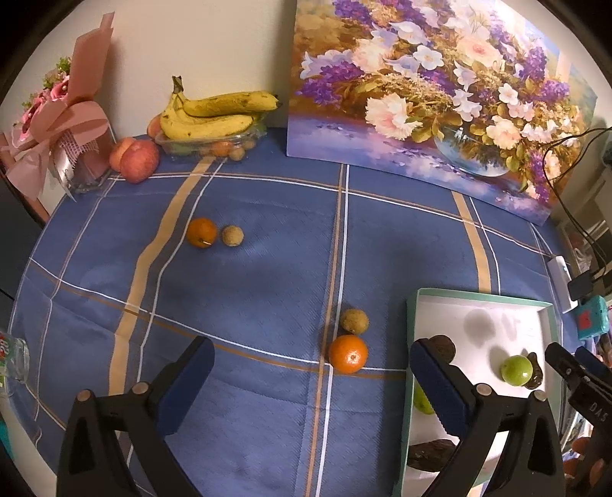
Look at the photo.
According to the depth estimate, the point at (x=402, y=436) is seventeen centimetres from the camera.
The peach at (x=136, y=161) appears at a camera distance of twenty-eight centimetres.
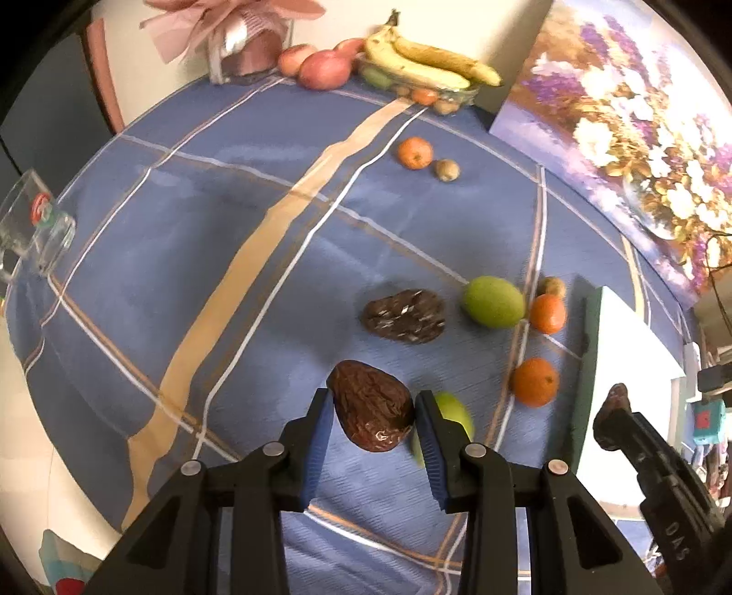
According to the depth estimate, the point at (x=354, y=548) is fourteen centimetres from the camera.
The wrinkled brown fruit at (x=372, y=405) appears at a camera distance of eleven centimetres.
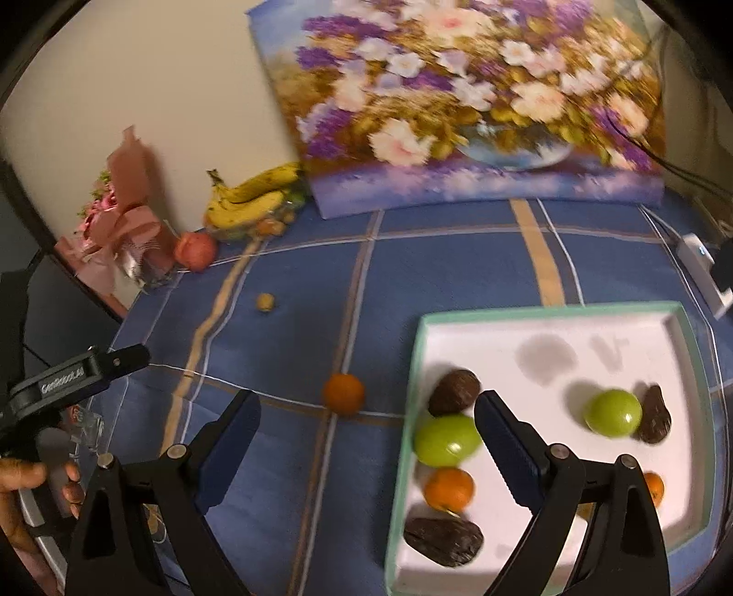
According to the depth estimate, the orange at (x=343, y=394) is twenty-two centimetres from the camera.
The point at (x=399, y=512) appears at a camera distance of sixteen centimetres.
